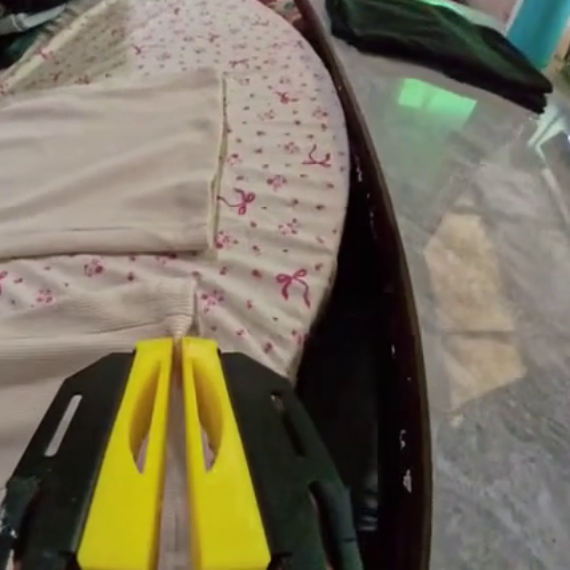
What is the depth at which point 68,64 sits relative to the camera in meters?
0.360

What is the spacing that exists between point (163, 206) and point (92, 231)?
54 mm

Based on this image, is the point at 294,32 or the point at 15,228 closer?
the point at 15,228

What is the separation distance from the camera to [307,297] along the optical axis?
24.0 centimetres

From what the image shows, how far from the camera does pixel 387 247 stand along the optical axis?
0.262m

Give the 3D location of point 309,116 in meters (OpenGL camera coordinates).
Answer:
(0.028, 0.151, -0.333)

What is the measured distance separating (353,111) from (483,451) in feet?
0.910

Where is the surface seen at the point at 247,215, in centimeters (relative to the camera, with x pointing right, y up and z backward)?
(-2.5, 4.9, -26.5)

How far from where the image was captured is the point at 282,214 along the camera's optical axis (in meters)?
0.269

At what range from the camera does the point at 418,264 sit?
238 millimetres

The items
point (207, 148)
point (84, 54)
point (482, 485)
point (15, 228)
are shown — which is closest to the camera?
point (482, 485)

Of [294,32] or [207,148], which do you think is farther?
[294,32]

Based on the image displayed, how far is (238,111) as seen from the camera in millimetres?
325

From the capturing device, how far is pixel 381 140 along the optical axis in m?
0.294

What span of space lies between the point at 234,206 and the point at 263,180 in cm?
3.4

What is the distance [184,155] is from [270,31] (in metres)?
0.261

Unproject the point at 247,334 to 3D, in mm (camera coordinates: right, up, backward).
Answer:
(-22, -29, -220)

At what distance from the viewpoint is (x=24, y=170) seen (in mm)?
265

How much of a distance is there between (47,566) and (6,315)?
209mm

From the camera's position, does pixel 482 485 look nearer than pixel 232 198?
Yes

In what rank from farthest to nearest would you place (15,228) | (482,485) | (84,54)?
(84,54) → (15,228) → (482,485)

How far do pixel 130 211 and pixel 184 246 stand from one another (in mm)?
53

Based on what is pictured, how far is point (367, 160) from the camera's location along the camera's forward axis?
293 mm
